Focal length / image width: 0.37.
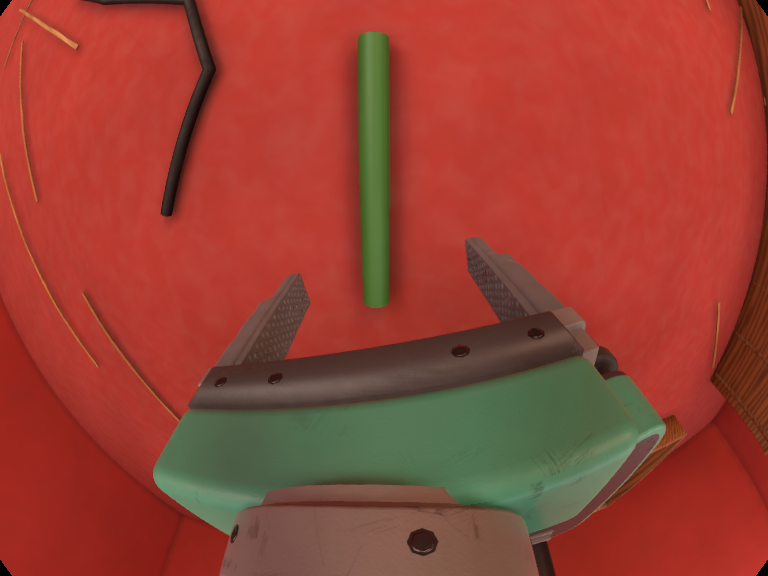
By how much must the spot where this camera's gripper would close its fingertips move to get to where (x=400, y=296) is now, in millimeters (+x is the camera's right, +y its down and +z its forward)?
(23, 23, 216)

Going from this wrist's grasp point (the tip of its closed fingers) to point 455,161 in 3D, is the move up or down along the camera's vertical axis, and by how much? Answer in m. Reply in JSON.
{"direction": "up", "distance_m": 0.145}

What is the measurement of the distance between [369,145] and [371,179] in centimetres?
3.9

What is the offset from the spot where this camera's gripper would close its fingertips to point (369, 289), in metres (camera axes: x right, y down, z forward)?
(-0.018, 0.012, 0.175)

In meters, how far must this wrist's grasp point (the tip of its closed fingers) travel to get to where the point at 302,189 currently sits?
0.215

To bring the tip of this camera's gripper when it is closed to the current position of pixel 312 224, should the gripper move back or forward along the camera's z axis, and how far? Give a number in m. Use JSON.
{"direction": "forward", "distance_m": 0.170}

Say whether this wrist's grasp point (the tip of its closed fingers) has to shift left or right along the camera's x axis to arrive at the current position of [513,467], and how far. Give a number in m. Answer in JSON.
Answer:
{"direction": "right", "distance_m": 0.021}

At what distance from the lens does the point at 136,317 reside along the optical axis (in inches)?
16.93

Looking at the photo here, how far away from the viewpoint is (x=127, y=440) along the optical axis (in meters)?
0.727

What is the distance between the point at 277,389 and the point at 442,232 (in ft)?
1.066

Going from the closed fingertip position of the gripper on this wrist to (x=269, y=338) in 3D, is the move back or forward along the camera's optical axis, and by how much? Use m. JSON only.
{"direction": "back", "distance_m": 0.057}

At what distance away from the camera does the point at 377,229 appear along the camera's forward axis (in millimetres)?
324

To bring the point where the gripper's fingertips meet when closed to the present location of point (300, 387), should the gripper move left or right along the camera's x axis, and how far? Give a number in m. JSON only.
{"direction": "left", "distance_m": 0.021}

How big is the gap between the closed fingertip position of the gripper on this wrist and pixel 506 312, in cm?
9.0

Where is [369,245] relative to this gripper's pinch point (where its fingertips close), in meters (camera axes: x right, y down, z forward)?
(-0.017, -0.040, 0.148)

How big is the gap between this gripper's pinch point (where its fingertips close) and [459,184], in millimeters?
210

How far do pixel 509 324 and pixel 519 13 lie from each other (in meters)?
0.423

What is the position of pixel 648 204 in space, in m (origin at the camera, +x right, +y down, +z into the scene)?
(0.455, -0.144, 0.321)

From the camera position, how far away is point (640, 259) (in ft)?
1.203

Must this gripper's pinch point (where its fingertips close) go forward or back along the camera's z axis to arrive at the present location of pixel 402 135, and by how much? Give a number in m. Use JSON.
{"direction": "forward", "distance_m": 0.120}
